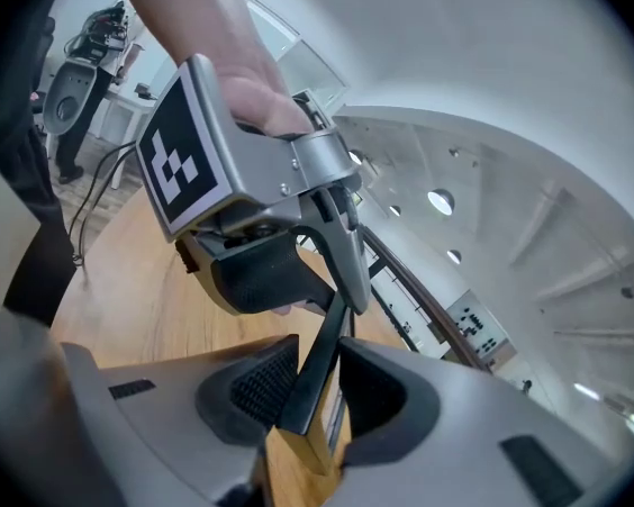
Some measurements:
<question>What's the distance from my viewpoint to the surface at [342, 174] (m)? Roughly is fine.</question>
<answer>Approximately 0.1 meters.</answer>
<question>What's the distance from my viewpoint to the surface at [429, 186] (m)? Roughly is fine.</question>
<answer>Approximately 3.7 meters.</answer>
<question>What's the distance from my viewpoint to the surface at [467, 293] (m)? Roughly is fine.</question>
<answer>Approximately 4.2 meters.</answer>
<question>What's the distance from my viewpoint to the surface at [299, 215] (m)? Roughly is fine.</question>
<answer>Approximately 0.1 meters.</answer>
